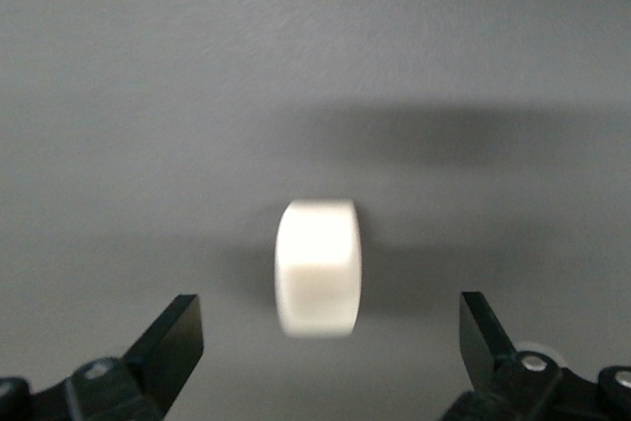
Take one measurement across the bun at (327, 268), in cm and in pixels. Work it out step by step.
Real size ~ 3.9 cm
Edge pixels: (274, 268), (361, 268)
Apparent size = 361 - 274 = 87 px
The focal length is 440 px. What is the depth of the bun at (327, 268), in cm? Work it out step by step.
Depth = focal length * real size / apparent size = 440 * 3.9 / 87 = 19.7 cm
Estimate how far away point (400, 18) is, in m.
0.201
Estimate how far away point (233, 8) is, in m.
0.202
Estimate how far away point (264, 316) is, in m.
0.232
